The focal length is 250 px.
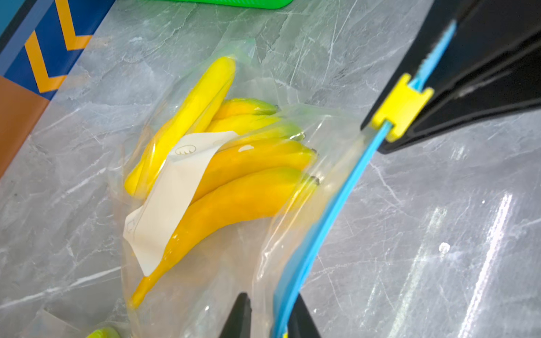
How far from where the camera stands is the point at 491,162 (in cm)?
22.8

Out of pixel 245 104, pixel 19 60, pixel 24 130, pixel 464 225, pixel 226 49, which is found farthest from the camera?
pixel 24 130

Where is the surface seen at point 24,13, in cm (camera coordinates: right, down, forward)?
(-36.9, -21.9, 36.5)

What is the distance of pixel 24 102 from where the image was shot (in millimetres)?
403

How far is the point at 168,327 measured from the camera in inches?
10.40

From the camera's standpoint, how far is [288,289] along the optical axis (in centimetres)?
8.0

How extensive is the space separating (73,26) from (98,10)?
0.170 feet

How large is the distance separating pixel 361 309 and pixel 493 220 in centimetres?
13.8

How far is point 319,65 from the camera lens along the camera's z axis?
29.7 centimetres

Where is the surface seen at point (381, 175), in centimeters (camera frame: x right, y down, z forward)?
(11.2, 0.6, 24.8)

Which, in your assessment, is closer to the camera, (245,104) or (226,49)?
(245,104)

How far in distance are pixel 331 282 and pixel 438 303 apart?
3.51 inches

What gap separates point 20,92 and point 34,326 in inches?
12.99

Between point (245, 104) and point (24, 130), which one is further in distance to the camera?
point (24, 130)

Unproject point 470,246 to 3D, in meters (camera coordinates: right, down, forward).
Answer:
(0.176, 0.063, 0.216)

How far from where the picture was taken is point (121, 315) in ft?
0.922

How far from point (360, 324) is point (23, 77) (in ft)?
1.871

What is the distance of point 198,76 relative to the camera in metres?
0.340

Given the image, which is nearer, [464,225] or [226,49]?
[464,225]

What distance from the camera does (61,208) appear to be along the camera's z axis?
34.2 cm

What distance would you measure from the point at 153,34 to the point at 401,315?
46.9 centimetres

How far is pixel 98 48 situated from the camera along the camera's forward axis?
410 mm

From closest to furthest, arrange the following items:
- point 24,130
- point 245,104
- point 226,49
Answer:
point 245,104 → point 226,49 → point 24,130
